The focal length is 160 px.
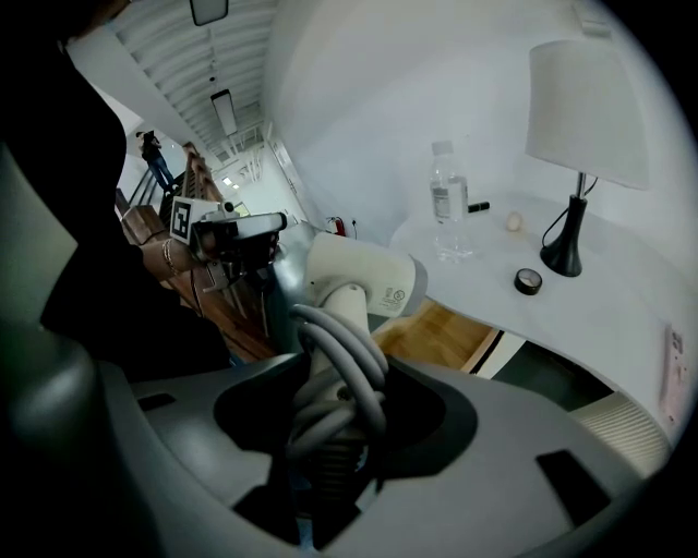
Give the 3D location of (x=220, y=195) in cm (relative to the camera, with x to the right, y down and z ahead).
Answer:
(-239.5, -153.1, 244.3)

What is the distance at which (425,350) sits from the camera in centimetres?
42.6

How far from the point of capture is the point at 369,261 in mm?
148

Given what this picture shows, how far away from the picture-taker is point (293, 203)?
173.70 inches

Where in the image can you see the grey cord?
[344, 372]

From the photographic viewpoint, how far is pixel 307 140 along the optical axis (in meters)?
1.645

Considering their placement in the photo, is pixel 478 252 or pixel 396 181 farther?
pixel 396 181

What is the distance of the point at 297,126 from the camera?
161.6cm

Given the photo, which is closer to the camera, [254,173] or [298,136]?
[298,136]

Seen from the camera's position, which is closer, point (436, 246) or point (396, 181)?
point (436, 246)

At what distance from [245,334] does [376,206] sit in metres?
1.355

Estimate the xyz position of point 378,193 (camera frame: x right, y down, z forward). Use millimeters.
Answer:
(239, -668, 1219)

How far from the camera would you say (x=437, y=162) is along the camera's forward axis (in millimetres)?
219

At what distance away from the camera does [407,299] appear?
0.153 meters

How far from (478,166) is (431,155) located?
246 mm

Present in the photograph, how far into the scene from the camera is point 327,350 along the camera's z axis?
0.087 m

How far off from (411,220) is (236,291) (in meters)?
1.513

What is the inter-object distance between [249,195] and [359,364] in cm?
538.1

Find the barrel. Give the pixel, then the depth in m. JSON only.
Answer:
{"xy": [365, 277], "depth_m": 0.145}
